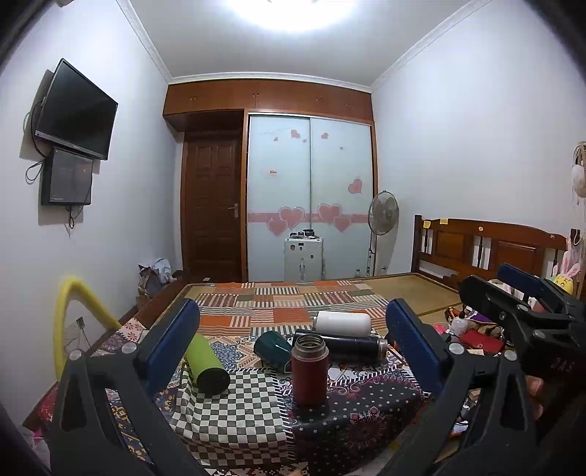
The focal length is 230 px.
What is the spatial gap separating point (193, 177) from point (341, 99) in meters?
2.168

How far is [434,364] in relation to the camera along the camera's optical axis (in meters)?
0.063

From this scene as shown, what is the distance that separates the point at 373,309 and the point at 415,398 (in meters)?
0.887

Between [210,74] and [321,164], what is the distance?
175.6 cm

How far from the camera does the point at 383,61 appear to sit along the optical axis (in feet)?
5.644

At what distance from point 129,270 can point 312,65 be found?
9.103 ft

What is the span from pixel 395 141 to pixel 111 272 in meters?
2.879

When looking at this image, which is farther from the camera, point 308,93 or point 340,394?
point 308,93

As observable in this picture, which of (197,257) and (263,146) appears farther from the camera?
(197,257)

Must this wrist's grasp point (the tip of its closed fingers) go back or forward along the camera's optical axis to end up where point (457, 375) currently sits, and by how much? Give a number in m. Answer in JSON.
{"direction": "back", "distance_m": 0.080}

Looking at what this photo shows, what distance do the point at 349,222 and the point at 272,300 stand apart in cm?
155.6

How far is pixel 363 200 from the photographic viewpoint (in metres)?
2.541

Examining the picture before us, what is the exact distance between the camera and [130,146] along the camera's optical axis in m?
1.481

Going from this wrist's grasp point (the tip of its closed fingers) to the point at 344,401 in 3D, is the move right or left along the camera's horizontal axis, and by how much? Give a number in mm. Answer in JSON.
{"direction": "right", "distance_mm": 90}

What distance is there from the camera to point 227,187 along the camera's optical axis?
2857mm

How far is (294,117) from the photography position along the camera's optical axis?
2.335m

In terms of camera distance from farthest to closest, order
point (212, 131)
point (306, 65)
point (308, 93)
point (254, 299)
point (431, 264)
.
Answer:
point (212, 131)
point (308, 93)
point (306, 65)
point (431, 264)
point (254, 299)

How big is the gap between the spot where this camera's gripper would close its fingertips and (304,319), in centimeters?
100.1

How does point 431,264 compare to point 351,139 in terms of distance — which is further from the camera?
point 351,139

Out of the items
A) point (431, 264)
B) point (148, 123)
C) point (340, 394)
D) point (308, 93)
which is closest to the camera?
point (340, 394)

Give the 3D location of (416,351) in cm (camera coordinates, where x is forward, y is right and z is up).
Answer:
(7.6, 5.2, -4.9)

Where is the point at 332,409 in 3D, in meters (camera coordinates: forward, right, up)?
(0.292, 0.066, -0.293)

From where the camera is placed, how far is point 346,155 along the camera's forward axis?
96.78 inches

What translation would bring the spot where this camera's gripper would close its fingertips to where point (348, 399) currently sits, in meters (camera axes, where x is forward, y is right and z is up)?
(0.184, 0.099, -0.256)

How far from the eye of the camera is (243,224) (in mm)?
2345

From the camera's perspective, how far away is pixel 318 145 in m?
2.403

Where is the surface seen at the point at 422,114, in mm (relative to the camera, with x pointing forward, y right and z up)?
(1559, 1152, 1081)
